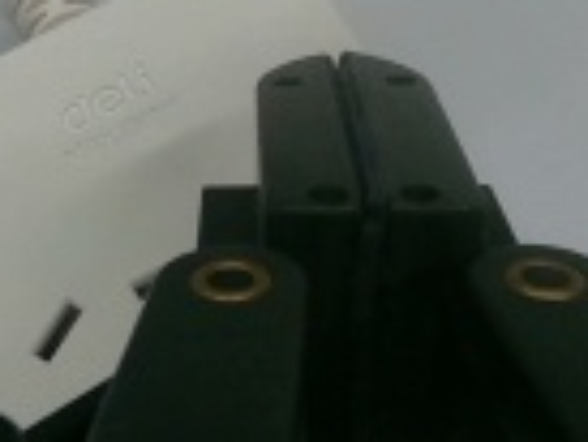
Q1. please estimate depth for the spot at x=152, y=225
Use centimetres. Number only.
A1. 12.2

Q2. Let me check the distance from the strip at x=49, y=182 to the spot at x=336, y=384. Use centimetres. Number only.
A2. 5.7

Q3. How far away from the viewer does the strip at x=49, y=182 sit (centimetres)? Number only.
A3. 12.4

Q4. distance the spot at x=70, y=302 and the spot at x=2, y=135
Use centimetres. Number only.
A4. 2.6

